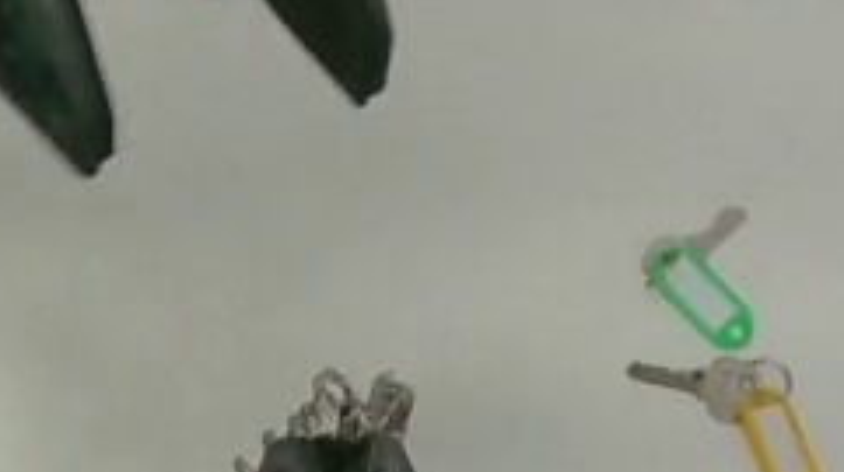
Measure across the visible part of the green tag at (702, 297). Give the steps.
True span ≈ 4.7 cm
Endpoints: (661, 256), (747, 342)
Apparent span = √((747 − 661)² + (342 − 256)²) = 122 px
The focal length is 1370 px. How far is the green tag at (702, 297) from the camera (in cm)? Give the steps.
Depth = focal length × true span / apparent span = 1370 × 4.7 / 122 = 52.8 cm
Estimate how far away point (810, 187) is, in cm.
56.0
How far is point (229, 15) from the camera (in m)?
0.537
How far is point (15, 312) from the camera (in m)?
0.480
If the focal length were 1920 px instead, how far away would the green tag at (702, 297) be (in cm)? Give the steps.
Depth = focal length × true span / apparent span = 1920 × 4.7 / 122 = 74.0 cm
